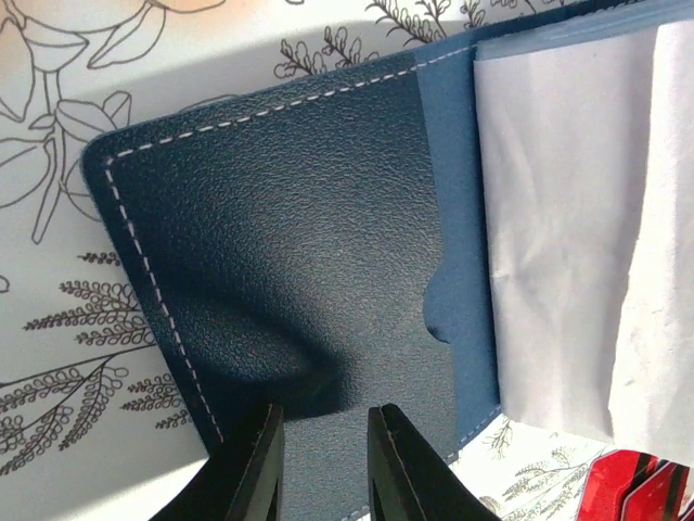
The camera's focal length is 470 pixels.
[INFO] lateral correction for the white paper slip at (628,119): right
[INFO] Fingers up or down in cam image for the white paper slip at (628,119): up
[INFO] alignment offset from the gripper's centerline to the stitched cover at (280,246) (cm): left 0.9, then up 3.6
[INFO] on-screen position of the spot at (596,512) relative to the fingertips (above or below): below
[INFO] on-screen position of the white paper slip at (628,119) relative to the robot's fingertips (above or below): above
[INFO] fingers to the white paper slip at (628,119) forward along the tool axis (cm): 1.6
